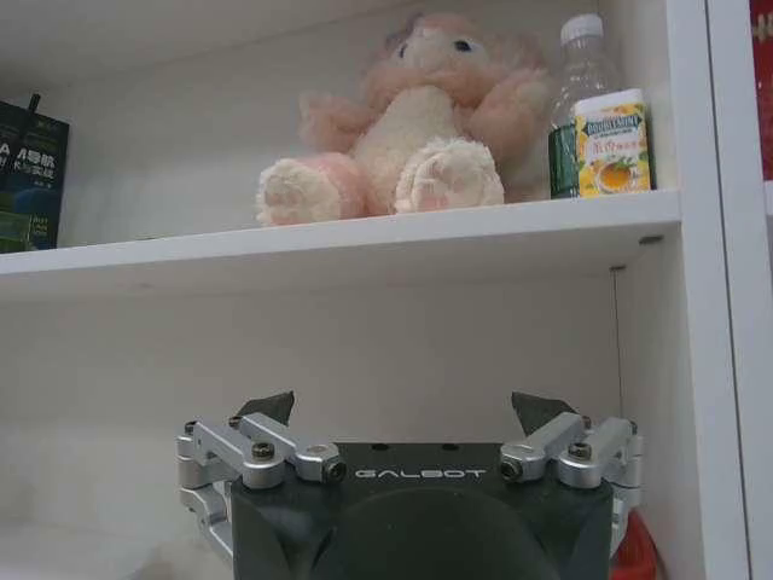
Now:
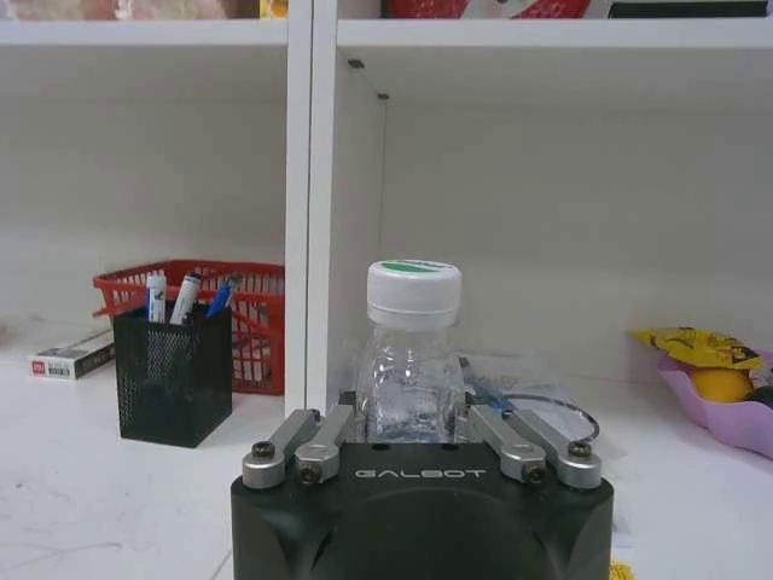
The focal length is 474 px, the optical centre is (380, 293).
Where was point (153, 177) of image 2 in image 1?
[353, 372]
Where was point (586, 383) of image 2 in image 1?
out of view
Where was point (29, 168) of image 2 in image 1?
[210, 367]
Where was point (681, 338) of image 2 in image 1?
out of view
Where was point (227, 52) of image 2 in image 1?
[558, 236]
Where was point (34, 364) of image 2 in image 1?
out of view
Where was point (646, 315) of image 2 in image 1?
out of view
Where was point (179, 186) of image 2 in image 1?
[384, 383]
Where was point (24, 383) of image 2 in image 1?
out of view
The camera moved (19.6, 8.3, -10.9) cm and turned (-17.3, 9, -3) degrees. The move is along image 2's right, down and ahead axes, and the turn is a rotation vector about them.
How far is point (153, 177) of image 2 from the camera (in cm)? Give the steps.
In image 1: (353, 372)
Lens distortion: small
With the camera's turn undone = (353, 372) rotated by (17.3, -9, 3) degrees = (276, 224)
Shift in x = 276 - 153 = 123 px
Pixels from centre = 276 - 380 = -104 px
Depth = (focal length · move right - pixels from centre · move ahead) / shift = (474 · 19.6 - (-104) · (-10.9)) / 123 = (9290.4 - 1133.6) / 123 = 8156.8 / 123 = 66.3 cm
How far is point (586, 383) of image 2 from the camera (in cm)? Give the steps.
In image 1: out of view, so can't triangulate
Depth ≈ 59.0 cm
